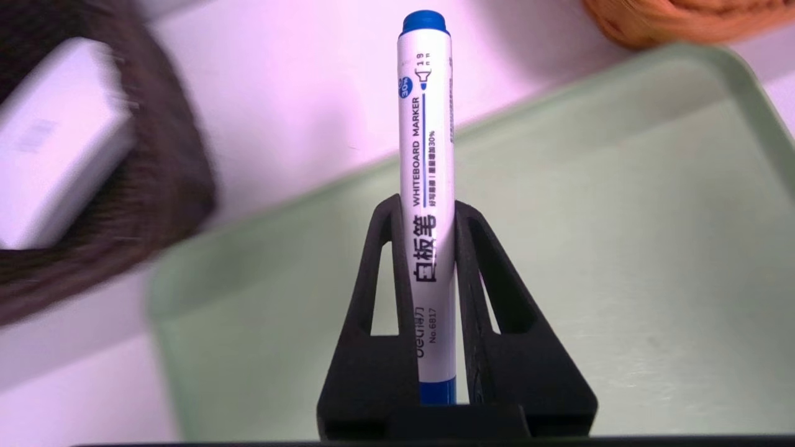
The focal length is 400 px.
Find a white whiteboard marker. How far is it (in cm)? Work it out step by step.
Pixel: (425, 154)
Opposite edges: (402, 208), (454, 207)
Apparent size = sqrt((454 - 402)**2 + (208 - 207)**2) = 52 px
Actual size ~ 1.5 cm
Distance from the camera = focal length * actual size / apparent size = 400 * 1.5 / 52 = 11.5 cm
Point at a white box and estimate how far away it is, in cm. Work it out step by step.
Pixel: (56, 137)
Opposite edges: (66, 43), (66, 227)
Apparent size = 227 - 43 = 184 px
Actual size ~ 10.7 cm
Distance from the camera = focal length * actual size / apparent size = 400 * 10.7 / 184 = 23.3 cm
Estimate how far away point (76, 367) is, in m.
0.265
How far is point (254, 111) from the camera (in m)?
0.279
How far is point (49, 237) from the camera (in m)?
0.232
